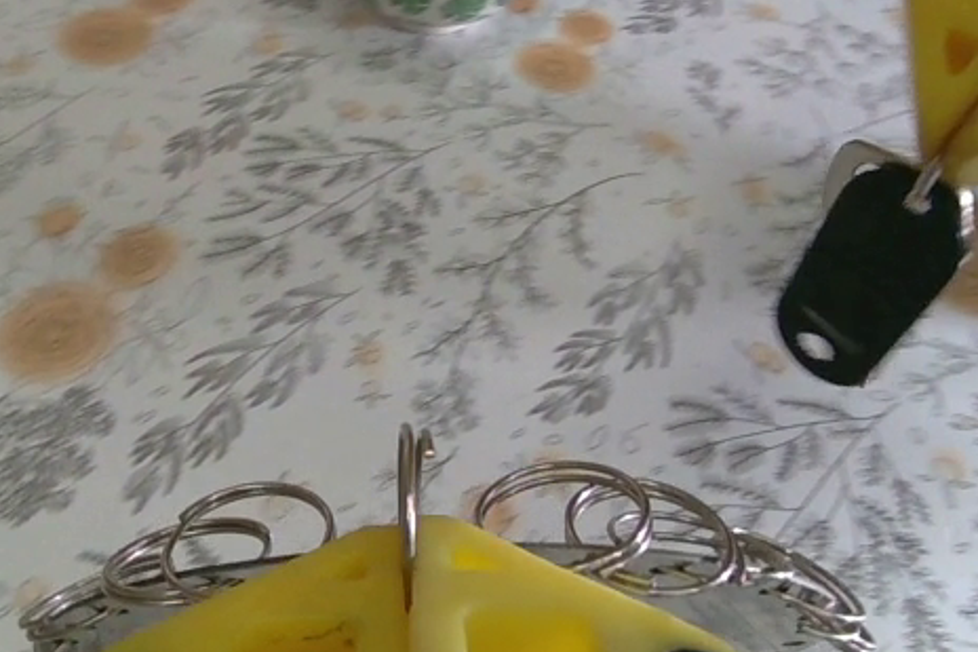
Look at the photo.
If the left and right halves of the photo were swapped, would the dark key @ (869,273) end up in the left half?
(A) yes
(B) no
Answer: A
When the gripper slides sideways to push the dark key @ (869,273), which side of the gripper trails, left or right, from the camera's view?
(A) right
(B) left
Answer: B
